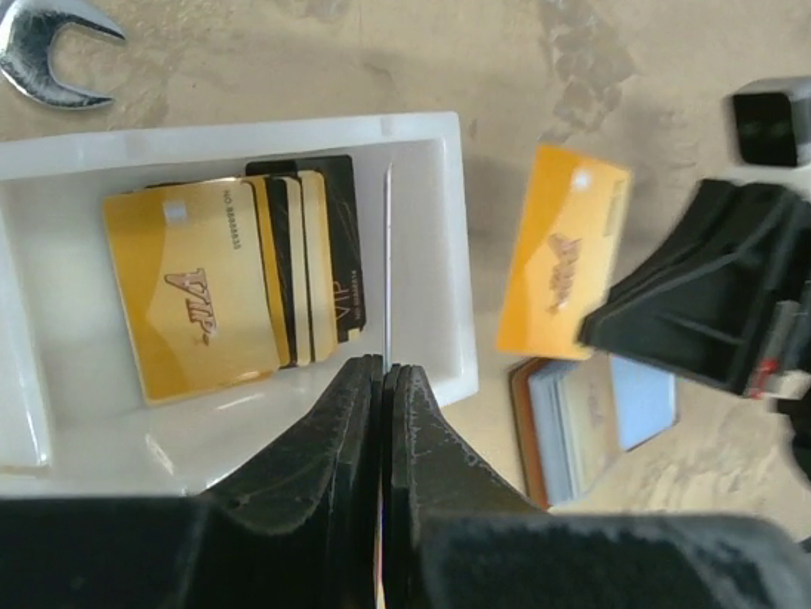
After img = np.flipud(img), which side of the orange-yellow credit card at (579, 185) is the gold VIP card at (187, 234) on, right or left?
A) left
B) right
A)

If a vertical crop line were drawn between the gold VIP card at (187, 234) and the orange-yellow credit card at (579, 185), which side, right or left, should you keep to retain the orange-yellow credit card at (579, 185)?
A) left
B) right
B)

